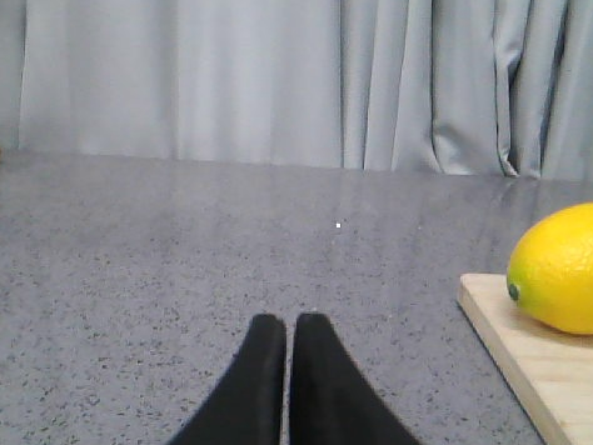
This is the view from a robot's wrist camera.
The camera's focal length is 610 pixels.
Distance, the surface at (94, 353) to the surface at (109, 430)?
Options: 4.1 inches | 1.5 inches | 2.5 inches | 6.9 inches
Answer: 2.5 inches
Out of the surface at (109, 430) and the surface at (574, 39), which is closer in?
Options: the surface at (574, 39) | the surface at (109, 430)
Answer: the surface at (109, 430)
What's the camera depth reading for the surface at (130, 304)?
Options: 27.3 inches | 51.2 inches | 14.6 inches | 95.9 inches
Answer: 14.6 inches
